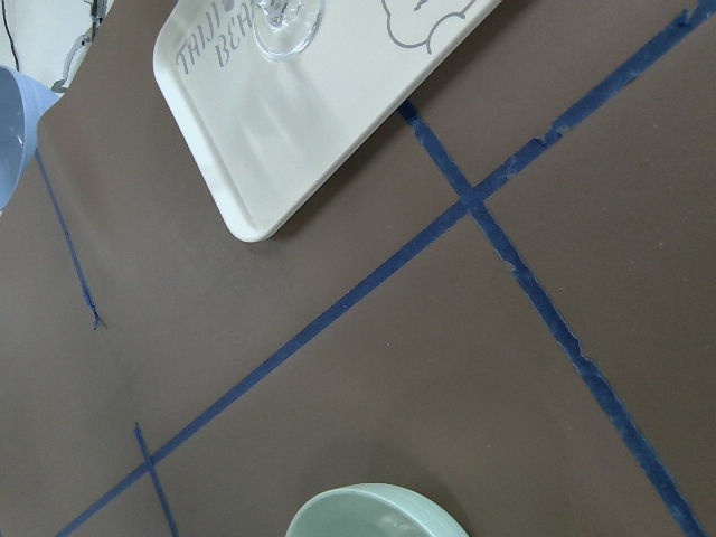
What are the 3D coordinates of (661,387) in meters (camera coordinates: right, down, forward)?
(0.144, 0.058, 0.246)

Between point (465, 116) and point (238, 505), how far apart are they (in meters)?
0.346

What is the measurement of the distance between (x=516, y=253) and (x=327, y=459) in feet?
0.650

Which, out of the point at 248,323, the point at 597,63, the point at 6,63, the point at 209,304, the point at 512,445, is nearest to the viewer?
the point at 597,63

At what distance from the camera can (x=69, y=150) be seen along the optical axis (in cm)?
57.2

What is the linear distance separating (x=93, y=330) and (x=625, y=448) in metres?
0.510

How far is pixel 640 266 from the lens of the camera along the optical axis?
0.822ft

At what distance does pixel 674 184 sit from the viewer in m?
0.242

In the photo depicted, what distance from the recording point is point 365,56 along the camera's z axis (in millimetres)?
340

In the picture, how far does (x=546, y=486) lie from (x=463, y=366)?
76 mm

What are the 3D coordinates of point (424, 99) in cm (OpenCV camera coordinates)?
(4.0, -10.3, 31.6)

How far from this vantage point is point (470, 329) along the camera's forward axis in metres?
0.302

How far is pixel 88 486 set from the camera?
56.4 cm

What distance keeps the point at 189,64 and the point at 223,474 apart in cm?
35.0

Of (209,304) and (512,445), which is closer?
(512,445)

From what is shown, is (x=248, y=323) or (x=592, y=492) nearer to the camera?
(x=592, y=492)

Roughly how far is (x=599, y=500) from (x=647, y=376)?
0.070m

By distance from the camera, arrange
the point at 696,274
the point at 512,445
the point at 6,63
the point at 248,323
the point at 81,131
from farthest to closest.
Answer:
the point at 6,63 → the point at 81,131 → the point at 248,323 → the point at 512,445 → the point at 696,274

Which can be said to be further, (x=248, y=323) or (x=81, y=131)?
(x=81, y=131)

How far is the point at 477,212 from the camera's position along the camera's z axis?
0.979 ft

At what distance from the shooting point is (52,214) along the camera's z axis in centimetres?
60.1

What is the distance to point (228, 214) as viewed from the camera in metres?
0.404

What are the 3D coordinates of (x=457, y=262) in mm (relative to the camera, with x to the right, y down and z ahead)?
(58, -3, 307)
